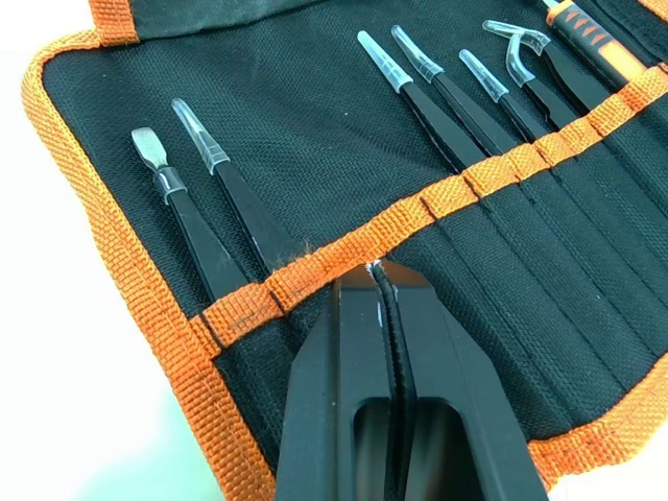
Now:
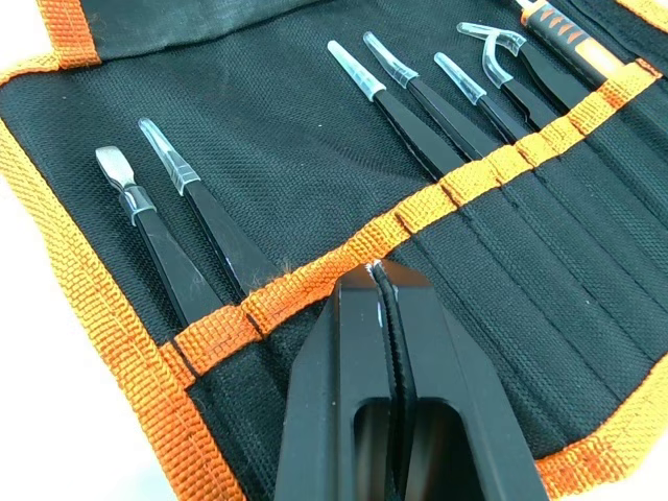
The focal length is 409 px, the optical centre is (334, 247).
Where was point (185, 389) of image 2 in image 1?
[211, 359]
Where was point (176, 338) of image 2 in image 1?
[204, 312]
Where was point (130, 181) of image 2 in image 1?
[164, 162]
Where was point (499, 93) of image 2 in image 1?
[521, 92]
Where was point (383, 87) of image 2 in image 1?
[410, 79]
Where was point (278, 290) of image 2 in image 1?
[299, 269]
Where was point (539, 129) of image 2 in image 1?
[558, 129]
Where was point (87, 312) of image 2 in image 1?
[126, 284]
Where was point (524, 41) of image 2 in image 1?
[548, 41]
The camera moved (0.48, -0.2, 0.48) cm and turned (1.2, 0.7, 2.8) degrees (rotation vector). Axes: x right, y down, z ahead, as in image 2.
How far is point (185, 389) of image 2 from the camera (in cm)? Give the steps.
In image 1: (211, 359)
Lens distortion: small
Corrected for the turn = (211, 359) rotated by (-1.2, -0.7, -2.8) degrees = (211, 375)
Disparity in x = 211 - 185 = 26 px
Pixels from centre = 211 - 334 = -123 px
Depth = (focal length × move right - pixels from centre × move ahead) / disparity = (409 × 0.48 - (-123) × 0.48) / 26 = (196.32 - (-59.04)) / 26 = 255.36 / 26 = 9.8 cm
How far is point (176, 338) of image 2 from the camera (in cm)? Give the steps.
In image 1: (204, 312)
Lens distortion: small
Corrected for the turn = (204, 312) rotated by (-1.2, -0.7, -2.8) degrees = (202, 328)
Disparity in x = 202 - 176 = 26 px
Pixels from centre = 202 - 334 = -132 px
Depth = (focal length × move right - pixels from centre × move ahead) / disparity = (409 × 0.48 - (-132) × 0.48) / 26 = (196.32 - (-63.36)) / 26 = 259.68 / 26 = 10.0 cm
